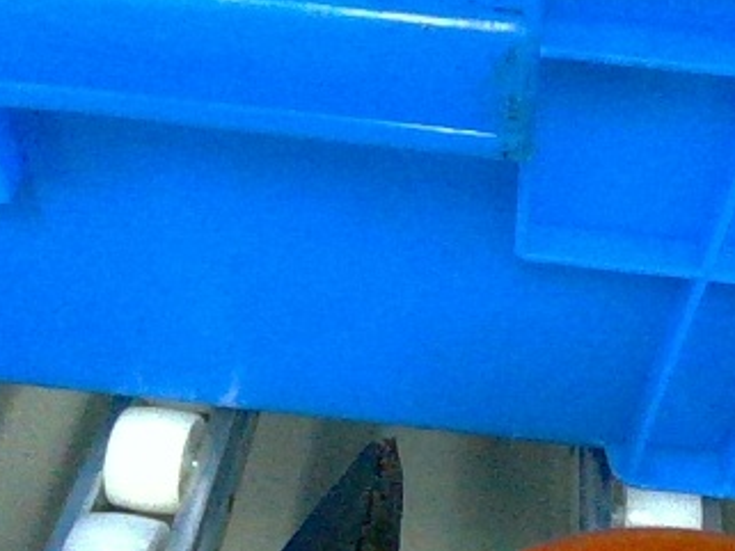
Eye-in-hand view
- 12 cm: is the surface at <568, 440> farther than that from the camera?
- Yes
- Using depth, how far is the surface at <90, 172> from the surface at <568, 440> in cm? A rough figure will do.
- 14 cm
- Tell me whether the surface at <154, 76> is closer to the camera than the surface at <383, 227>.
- Yes
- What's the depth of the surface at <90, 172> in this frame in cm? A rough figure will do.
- 19 cm
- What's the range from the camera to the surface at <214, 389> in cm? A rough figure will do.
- 25 cm
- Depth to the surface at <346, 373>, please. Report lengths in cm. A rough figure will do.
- 23 cm
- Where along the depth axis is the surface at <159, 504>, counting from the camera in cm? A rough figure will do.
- 26 cm
